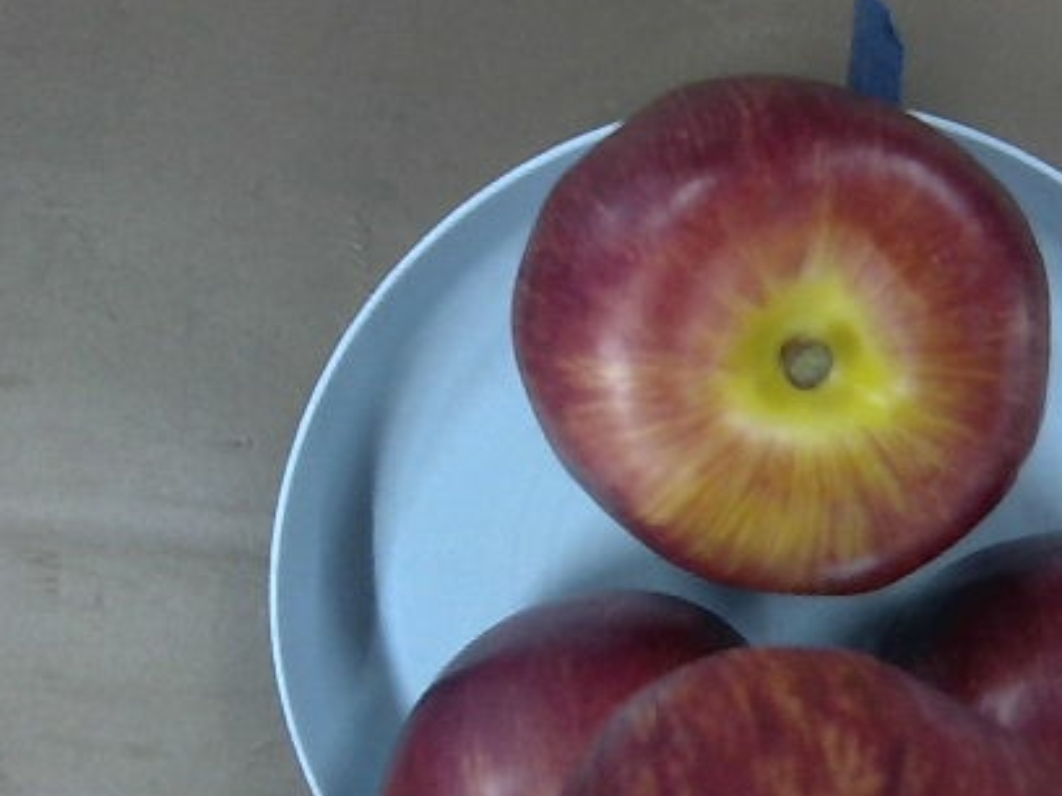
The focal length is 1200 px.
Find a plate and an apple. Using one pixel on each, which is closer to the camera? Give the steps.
Plate: at (430, 513), depth ≈ 22.6 cm
Apple: at (782, 313), depth ≈ 15.9 cm
Compare the depths: 15.9 < 22.6
Closer to the camera: apple
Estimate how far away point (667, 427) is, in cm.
15.9
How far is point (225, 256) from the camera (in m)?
0.226
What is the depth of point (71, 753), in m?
0.243
